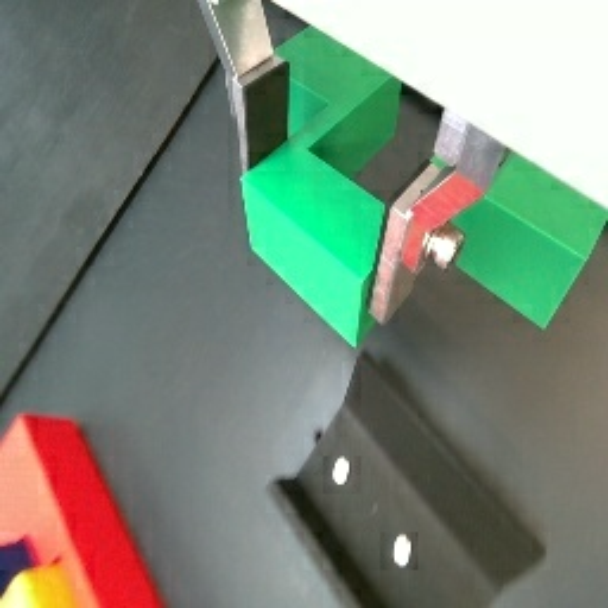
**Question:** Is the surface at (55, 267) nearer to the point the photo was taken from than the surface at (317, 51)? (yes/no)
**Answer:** no

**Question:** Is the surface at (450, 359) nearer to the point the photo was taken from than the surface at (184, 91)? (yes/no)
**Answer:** yes

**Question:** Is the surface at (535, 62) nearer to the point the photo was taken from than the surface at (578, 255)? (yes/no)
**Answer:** yes

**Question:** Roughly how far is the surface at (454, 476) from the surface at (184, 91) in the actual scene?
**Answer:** 35.4 centimeters

